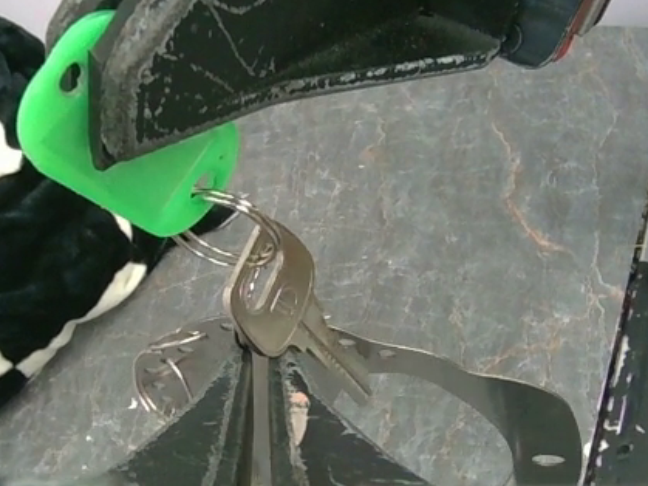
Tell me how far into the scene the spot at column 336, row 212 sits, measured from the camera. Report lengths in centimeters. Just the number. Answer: 67.0
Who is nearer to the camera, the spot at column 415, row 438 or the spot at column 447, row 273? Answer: spot at column 415, row 438
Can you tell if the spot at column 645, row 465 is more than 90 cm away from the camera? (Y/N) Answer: N.
